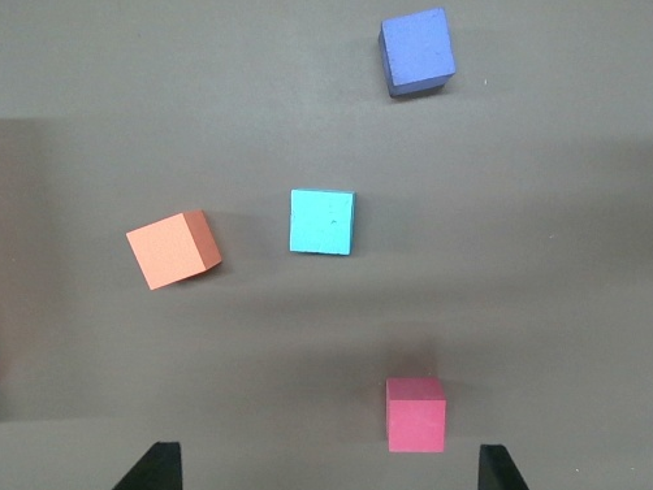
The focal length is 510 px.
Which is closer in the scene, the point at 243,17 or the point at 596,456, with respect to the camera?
the point at 243,17

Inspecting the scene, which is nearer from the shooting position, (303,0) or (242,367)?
(303,0)

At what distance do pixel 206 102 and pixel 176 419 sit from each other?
35.7 cm

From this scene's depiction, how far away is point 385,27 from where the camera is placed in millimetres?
460

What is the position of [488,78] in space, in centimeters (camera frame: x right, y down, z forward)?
(16.7, -17.2, 51.5)

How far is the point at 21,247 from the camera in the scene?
57.0 cm

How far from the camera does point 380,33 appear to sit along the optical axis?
487 millimetres

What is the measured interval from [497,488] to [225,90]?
489 mm

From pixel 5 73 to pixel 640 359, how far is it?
2.465ft

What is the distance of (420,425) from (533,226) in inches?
9.62

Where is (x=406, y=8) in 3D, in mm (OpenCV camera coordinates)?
(81, -239, 511)

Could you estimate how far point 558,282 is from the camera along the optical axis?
0.539 m

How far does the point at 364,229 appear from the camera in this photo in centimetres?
54.4

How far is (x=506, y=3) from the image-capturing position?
504 mm

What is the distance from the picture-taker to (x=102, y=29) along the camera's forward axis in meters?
0.533

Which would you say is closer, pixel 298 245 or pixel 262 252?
pixel 298 245

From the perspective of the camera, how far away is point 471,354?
556mm

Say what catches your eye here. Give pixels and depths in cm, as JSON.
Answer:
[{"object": "red cube", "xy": [415, 413], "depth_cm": 50.7}, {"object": "sky-blue block", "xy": [323, 221], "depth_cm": 48.5}]
